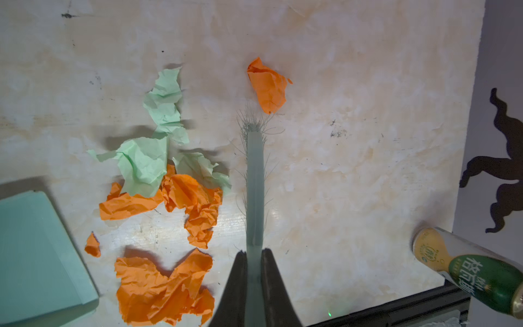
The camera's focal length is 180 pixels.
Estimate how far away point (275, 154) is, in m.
0.24
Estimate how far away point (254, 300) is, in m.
0.08
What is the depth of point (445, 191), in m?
0.33
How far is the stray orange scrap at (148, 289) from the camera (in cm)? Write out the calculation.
Physical size: about 9.8 cm
Edges: (117, 291), (200, 286)
Size in pixels = sqrt((200 - 117)^2 + (291 - 286)^2) = 83 px
Distance = focal length * physical size / size in pixels = 180 * 9.8 / 83 = 21.3 cm
